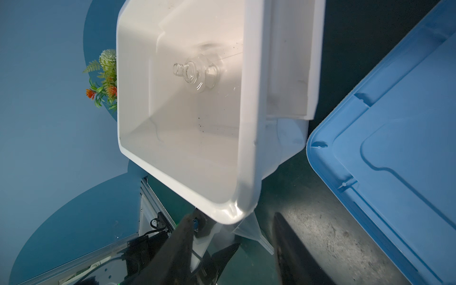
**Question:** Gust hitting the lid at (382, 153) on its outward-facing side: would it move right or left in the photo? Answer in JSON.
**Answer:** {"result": "left"}

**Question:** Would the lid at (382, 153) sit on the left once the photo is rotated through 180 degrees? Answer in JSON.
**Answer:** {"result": "yes"}

